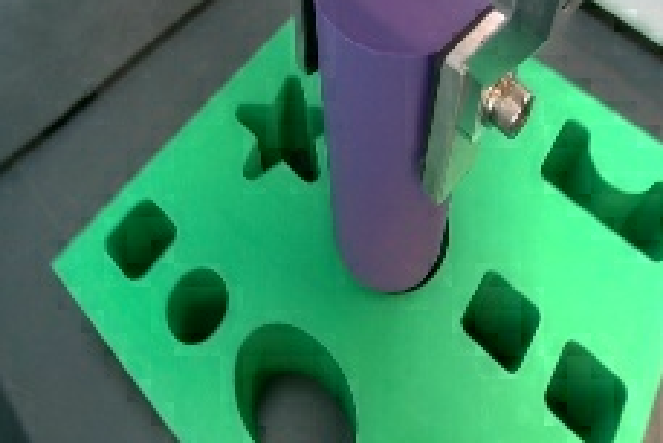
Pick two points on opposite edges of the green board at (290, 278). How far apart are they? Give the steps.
True size ≈ 25.3 cm
Endpoints: (92, 220), (659, 387)
Size in pixels = √((659 − 92)² + (387 − 220)²) = 591 px
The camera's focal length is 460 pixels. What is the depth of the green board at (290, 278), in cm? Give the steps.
Distance = focal length × true size ÷ size in pixels = 460 × 25.3 ÷ 591 = 19.7 cm
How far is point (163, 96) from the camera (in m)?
0.312
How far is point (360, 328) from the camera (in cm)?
19.1
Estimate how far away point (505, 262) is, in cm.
20.5
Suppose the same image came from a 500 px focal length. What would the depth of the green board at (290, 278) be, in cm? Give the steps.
Distance = focal length × true size ÷ size in pixels = 500 × 25.3 ÷ 591 = 21.4 cm
